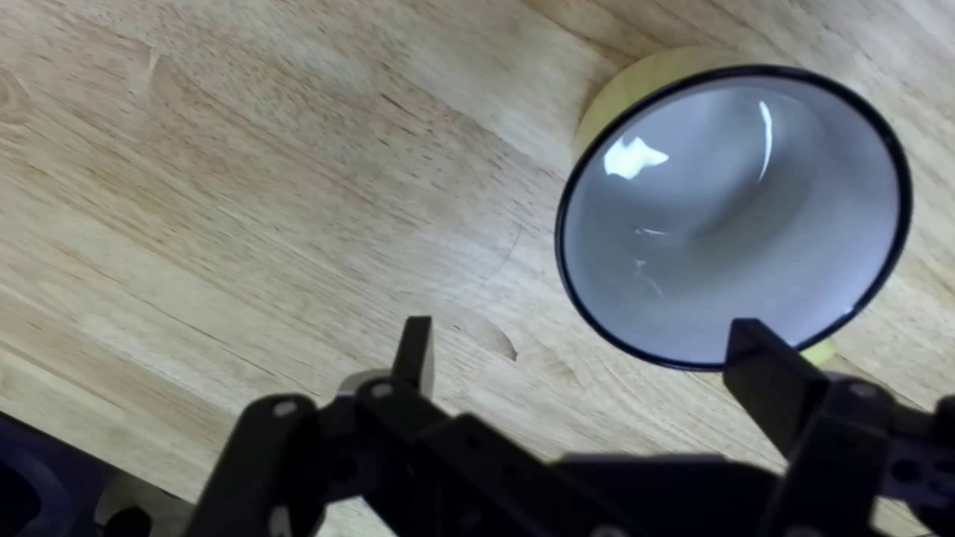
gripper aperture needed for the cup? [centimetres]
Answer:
9.3
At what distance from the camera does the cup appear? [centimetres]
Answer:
23.0
